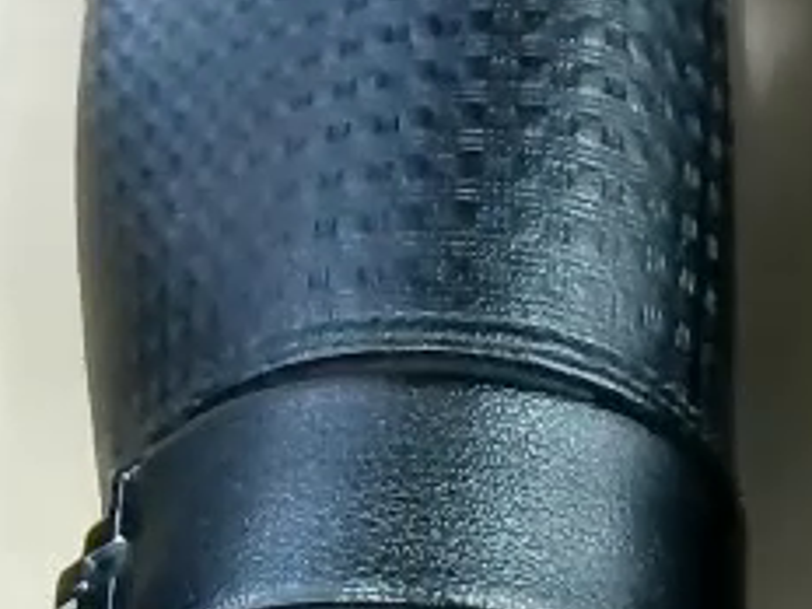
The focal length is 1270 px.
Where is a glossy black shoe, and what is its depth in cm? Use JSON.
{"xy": [411, 211], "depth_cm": 12.4}
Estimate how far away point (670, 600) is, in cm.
12.1
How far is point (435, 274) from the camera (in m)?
0.123
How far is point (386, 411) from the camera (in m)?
0.117
